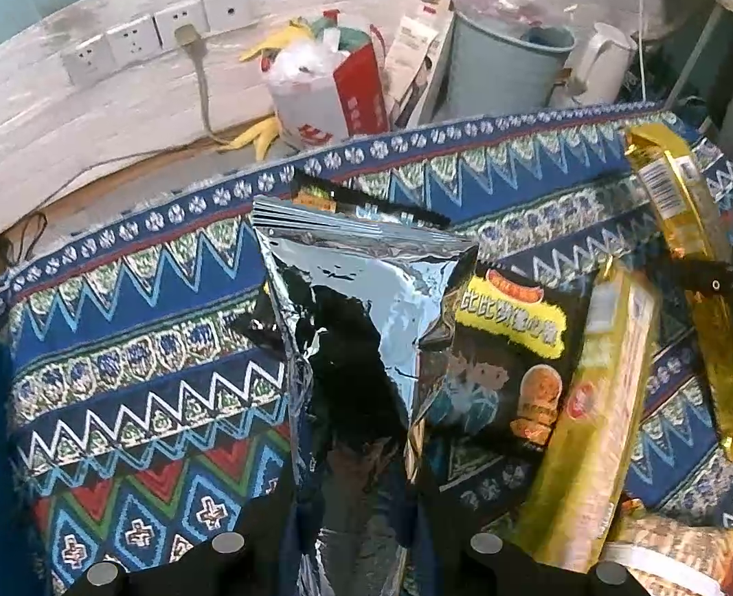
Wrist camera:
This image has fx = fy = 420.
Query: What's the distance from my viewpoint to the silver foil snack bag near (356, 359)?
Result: 0.078 m
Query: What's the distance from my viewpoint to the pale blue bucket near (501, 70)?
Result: 0.649 m
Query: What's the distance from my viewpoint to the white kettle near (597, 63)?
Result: 0.773 m
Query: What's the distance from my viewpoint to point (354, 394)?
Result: 0.079 m
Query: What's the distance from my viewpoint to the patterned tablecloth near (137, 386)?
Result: 0.183 m
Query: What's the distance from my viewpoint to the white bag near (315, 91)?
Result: 0.554 m
